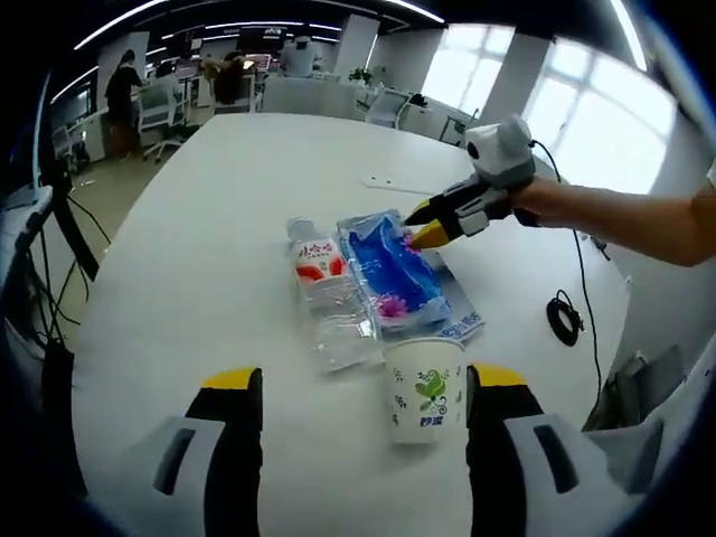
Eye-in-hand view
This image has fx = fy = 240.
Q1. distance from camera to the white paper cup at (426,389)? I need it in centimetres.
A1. 14.8

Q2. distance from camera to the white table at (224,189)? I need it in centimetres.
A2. 33.2

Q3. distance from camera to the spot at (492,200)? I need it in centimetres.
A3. 22.8

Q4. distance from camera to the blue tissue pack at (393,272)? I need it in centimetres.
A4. 25.3

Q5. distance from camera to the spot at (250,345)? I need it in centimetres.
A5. 18.8

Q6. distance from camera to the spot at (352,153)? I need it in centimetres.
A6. 56.3

